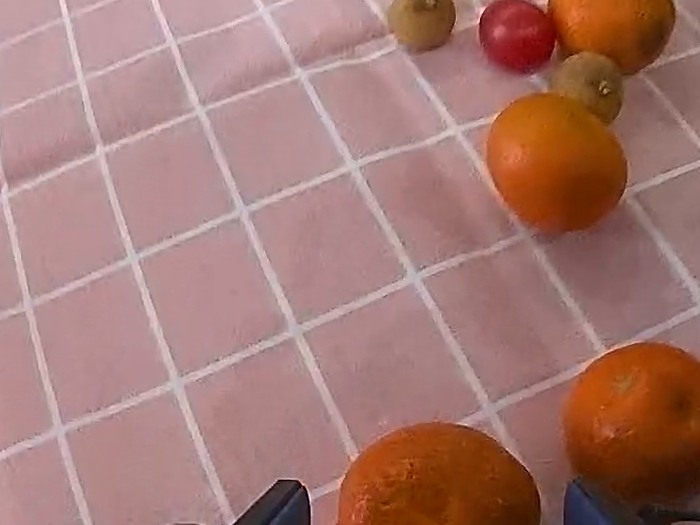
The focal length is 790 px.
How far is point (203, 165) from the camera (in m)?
0.253
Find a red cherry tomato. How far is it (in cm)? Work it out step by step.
Location: (516, 36)
Endpoints: (478, 22), (553, 47)
Size in pixels = sqrt((553 - 478)^2 + (47 - 22)^2) = 79 px
Physical size: about 2.8 cm
Distance = focal length * physical size / size in pixels = 790 * 2.8 / 79 = 28.0 cm
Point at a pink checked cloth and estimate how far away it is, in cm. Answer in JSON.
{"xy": [54, 202], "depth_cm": 24.6}
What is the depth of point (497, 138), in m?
0.222
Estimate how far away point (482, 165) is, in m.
0.255
